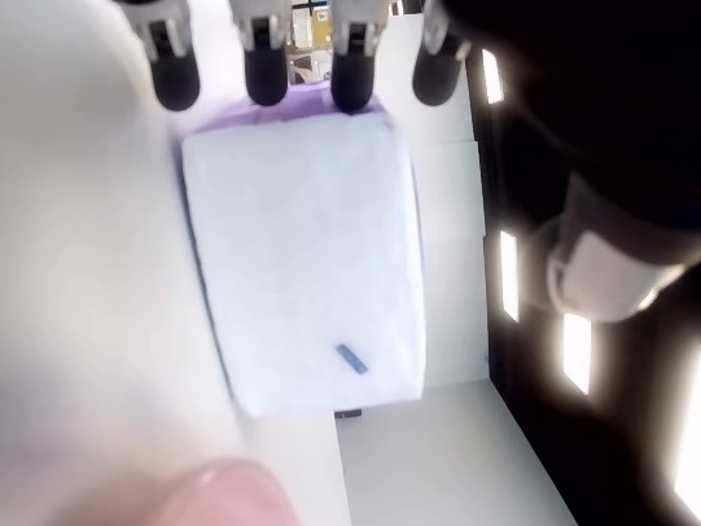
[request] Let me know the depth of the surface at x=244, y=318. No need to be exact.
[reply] Approximately 17 centimeters
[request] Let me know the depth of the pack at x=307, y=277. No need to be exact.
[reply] Approximately 17 centimeters
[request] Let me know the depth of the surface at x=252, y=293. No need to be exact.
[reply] Approximately 17 centimeters
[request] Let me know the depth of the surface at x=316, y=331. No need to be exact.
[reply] Approximately 18 centimeters
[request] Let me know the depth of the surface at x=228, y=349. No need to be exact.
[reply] Approximately 18 centimeters
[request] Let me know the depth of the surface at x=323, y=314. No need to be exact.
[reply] Approximately 17 centimeters
